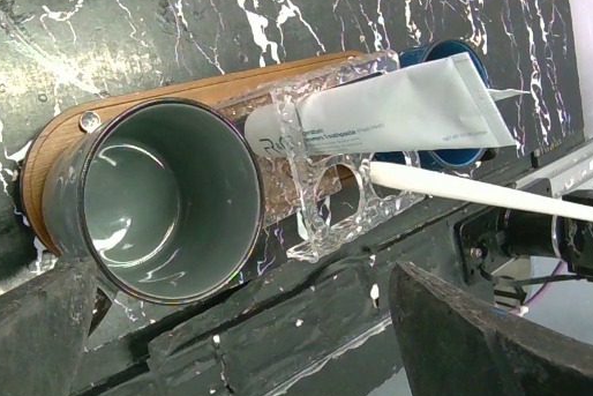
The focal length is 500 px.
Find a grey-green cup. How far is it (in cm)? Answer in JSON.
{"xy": [154, 194], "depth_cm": 29.2}
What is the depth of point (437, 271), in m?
0.51
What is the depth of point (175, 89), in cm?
31.3
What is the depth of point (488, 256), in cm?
55.0
